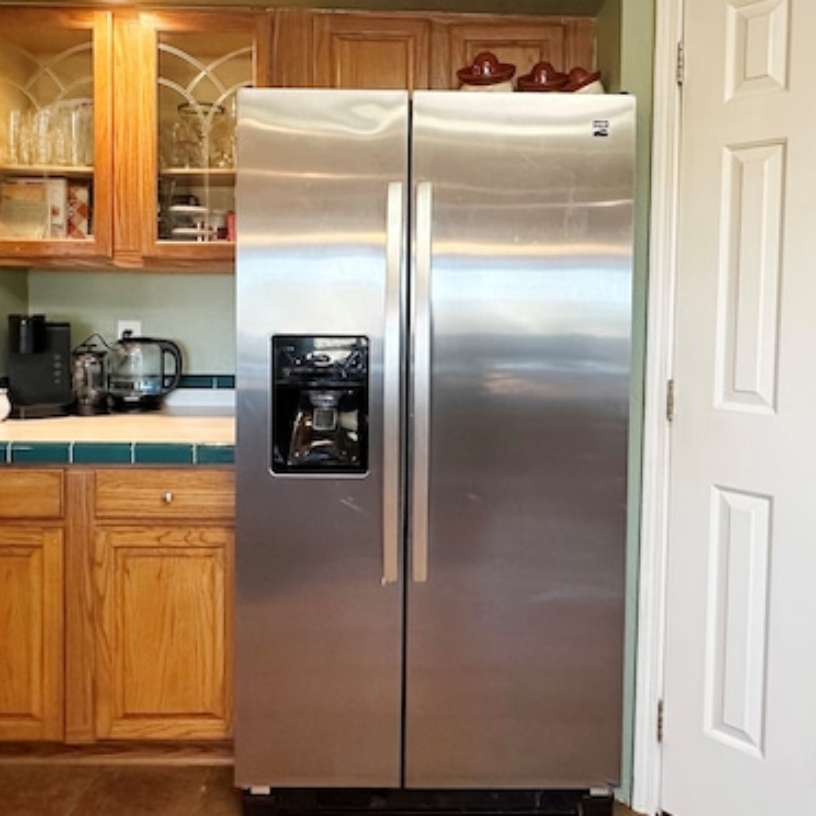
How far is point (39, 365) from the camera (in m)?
2.37
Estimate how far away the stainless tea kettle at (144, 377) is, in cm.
252.7
